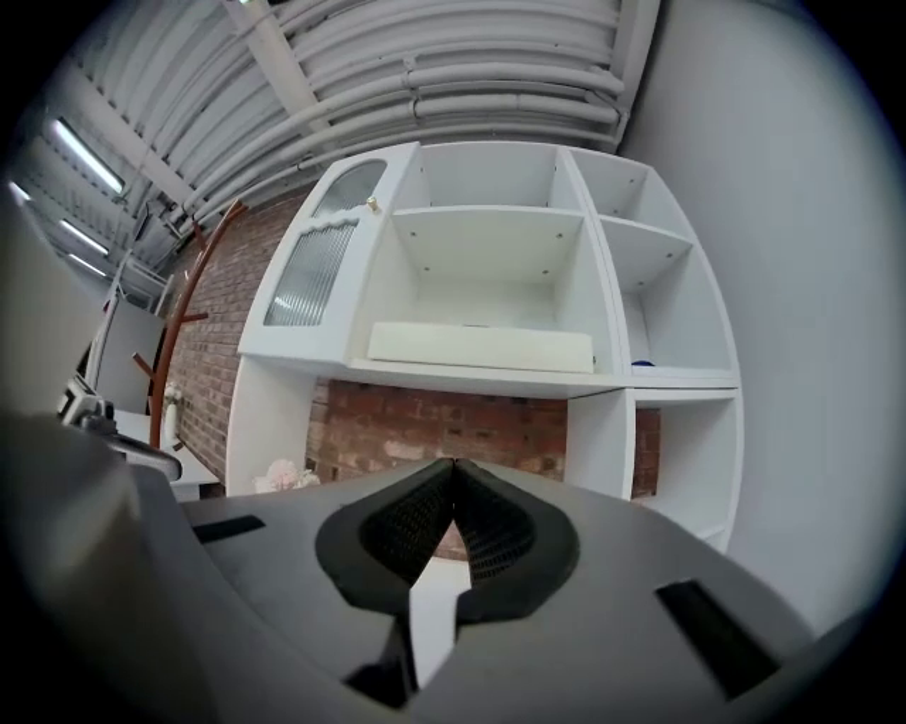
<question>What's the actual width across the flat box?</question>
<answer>Close to 0.057 metres.</answer>
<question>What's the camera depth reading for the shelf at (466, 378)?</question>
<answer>That's 0.283 metres.</answer>
